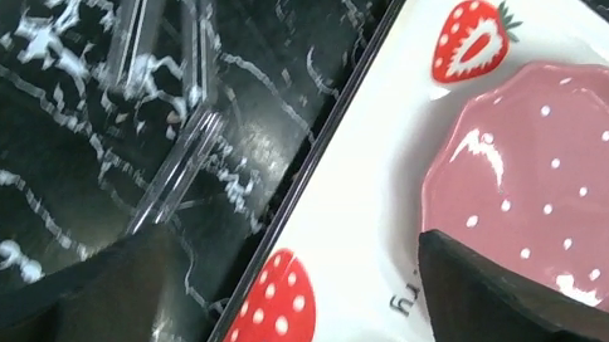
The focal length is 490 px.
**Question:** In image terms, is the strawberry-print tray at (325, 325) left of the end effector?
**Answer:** no

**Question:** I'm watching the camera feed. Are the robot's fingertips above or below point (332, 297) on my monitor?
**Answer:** above

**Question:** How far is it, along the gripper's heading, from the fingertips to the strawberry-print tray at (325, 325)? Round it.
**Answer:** about 4 centimeters

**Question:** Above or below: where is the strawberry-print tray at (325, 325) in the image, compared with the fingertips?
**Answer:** below

